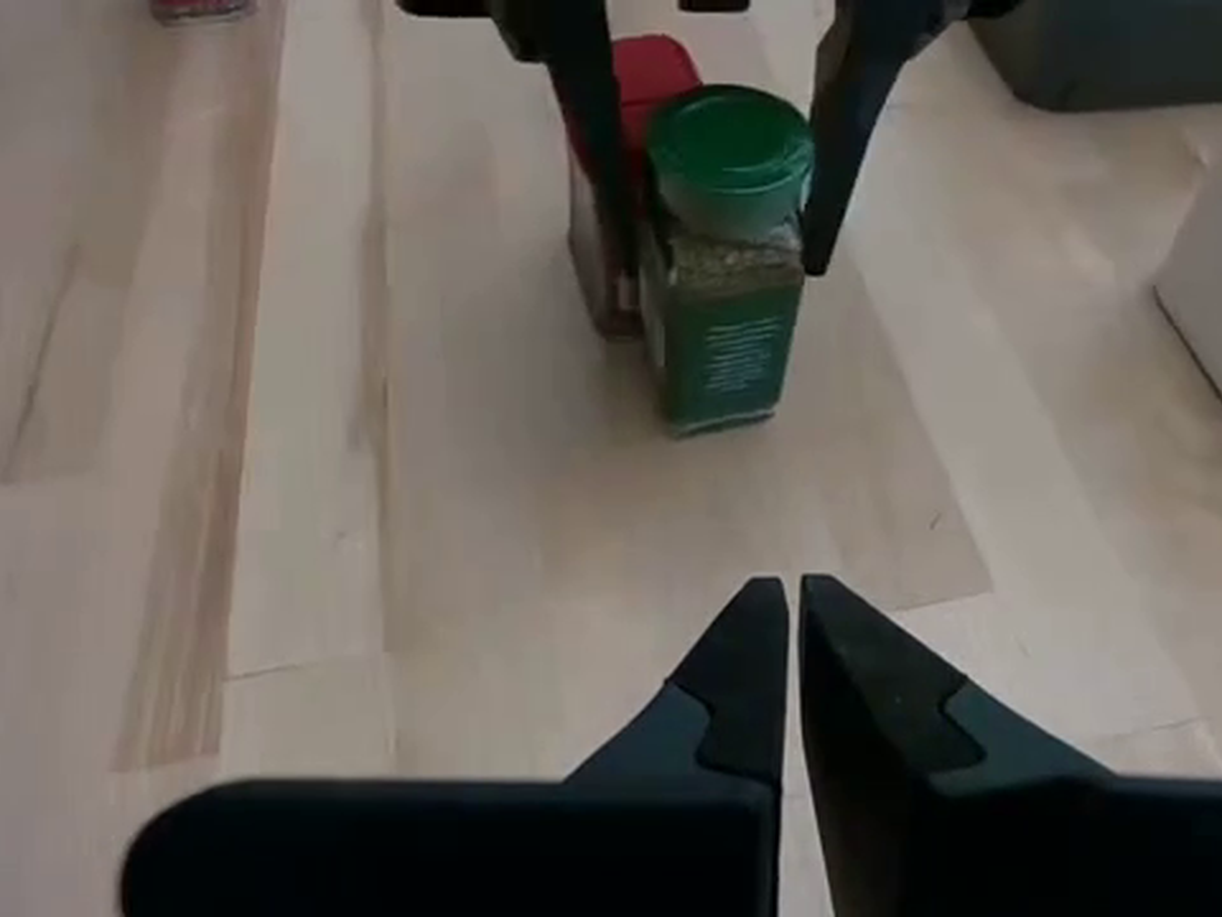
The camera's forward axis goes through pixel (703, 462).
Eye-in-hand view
Tell me the x, y and z of the green-lidded jar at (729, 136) as seen from the camera, in cm, with x forward, y left, z up. Answer: (21.3, -0.6, 8.4)
